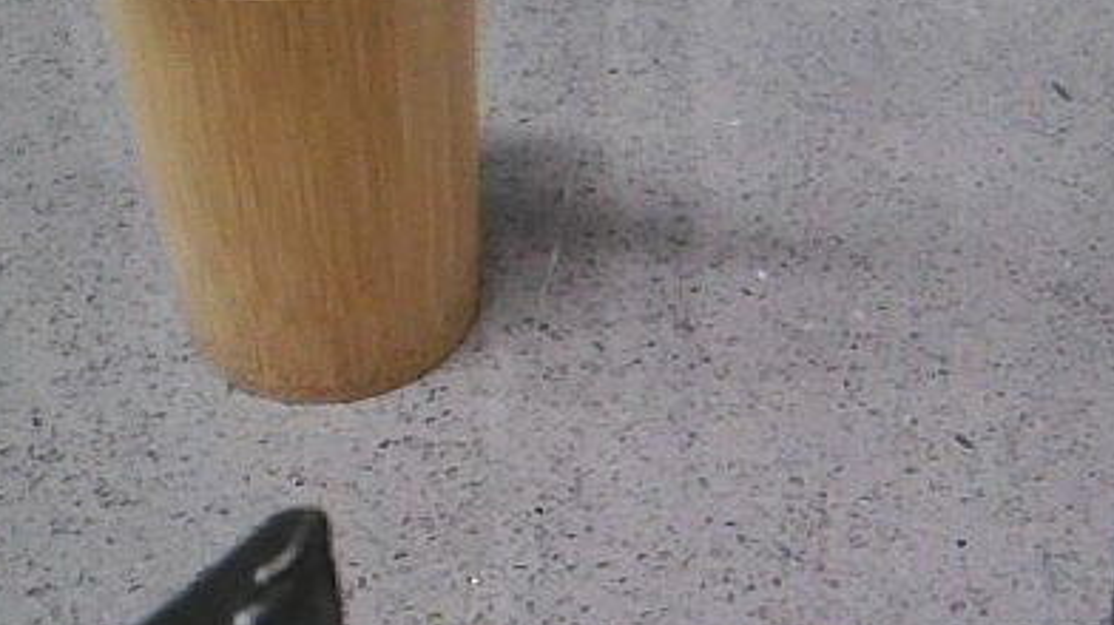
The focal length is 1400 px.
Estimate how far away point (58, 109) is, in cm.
44.4
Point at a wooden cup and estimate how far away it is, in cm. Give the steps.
Pixel: (296, 80)
Opposite edges: (136, 147), (472, 58)
Span in pixels = sqrt((472 - 136)^2 + (147 - 58)^2) = 348 px
Real span: about 7.8 cm
Depth = focal length * real span / span in pixels = 1400 * 7.8 / 348 = 31.4 cm
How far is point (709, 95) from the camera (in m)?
0.486
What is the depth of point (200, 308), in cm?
35.4
